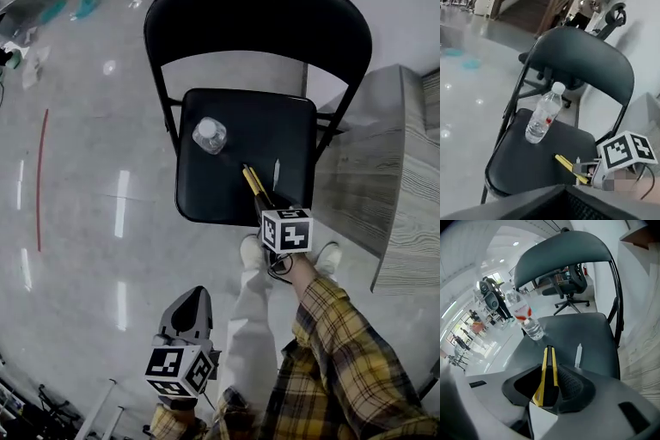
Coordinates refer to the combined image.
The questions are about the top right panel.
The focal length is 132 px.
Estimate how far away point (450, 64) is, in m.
1.152
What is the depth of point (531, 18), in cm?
290.9
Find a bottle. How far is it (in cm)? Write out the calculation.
Position in the image: (543, 114)
Edge pixels: (535, 106), (554, 118)
Size in pixels = √((554 − 535)² + (118 − 106)²) = 22 px
Real size ≈ 6.3 cm
Depth = focal length × real size ÷ size in pixels = 132 × 6.3 ÷ 22 = 37.8 cm
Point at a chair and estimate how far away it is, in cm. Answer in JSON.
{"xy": [520, 164], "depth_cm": 37.7}
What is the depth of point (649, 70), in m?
0.547
